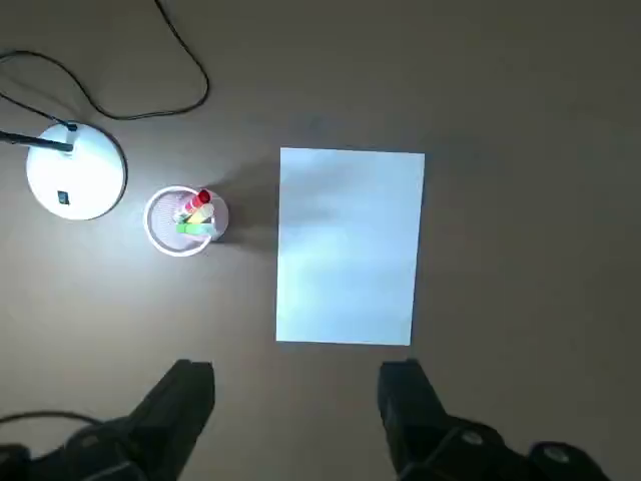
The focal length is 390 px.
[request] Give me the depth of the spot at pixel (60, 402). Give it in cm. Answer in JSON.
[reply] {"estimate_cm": 61.3}
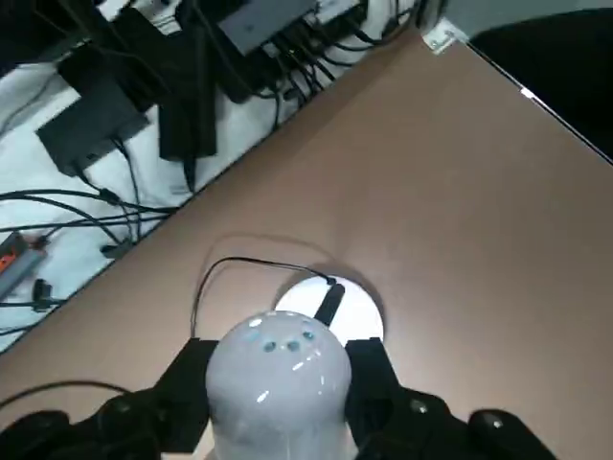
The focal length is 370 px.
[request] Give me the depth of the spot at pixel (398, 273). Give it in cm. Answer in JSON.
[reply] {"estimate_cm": 50.0}
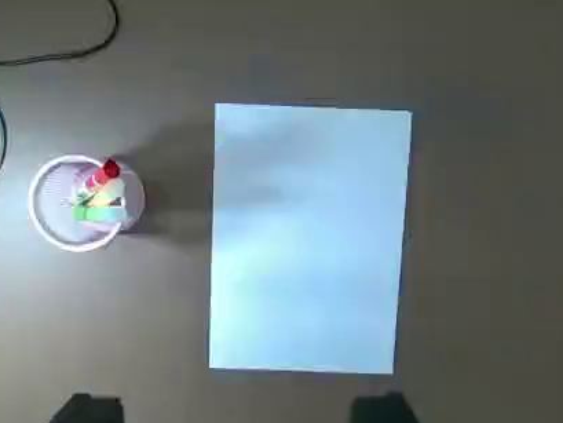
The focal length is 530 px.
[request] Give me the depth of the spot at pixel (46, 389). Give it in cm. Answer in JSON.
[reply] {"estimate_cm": 59.5}
